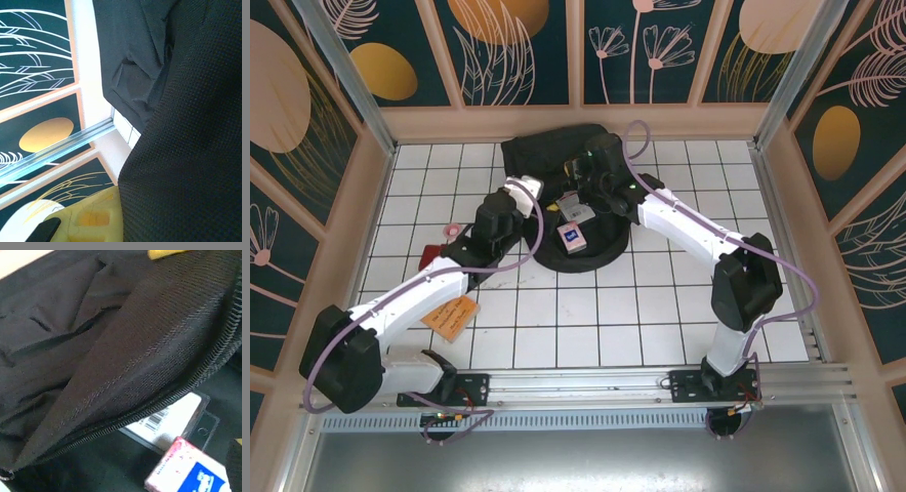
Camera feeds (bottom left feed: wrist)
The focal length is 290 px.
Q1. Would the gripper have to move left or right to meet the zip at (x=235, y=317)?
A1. right

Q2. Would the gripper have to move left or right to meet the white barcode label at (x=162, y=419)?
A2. right

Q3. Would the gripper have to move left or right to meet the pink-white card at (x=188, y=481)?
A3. right

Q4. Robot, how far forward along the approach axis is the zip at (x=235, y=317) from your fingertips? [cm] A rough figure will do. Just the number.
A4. 2

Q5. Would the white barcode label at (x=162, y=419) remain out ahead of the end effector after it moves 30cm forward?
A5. No

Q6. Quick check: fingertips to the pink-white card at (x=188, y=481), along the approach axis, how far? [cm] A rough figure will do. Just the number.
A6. 10

